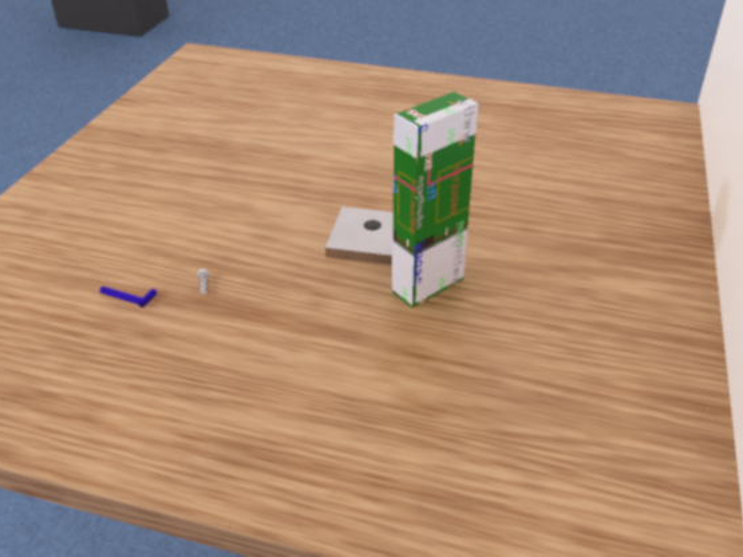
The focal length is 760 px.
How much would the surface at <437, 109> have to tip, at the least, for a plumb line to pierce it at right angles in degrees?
0 degrees

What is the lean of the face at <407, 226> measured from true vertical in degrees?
0 degrees

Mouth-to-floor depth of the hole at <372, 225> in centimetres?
1.0 cm

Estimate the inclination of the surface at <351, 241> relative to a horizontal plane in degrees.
0 degrees

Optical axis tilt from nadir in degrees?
50 degrees

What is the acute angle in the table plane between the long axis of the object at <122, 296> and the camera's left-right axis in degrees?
23 degrees

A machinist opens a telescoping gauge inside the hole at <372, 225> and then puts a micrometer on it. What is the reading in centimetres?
1.8 cm

